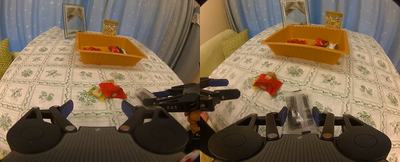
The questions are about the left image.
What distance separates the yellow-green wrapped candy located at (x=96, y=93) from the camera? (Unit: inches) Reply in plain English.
Close to 8.7 in.
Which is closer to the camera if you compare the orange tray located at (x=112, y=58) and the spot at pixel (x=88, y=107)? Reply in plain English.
It's the spot at pixel (x=88, y=107).
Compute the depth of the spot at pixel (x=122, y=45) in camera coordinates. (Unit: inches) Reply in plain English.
The spot at pixel (x=122, y=45) sits about 18.6 in away.
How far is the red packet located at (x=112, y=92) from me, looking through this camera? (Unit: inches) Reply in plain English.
Roughly 8.5 in.
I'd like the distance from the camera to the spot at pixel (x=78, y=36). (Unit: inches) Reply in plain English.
Roughly 14.2 in.
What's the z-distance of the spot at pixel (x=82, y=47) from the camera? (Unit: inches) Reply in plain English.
Around 16.8 in.
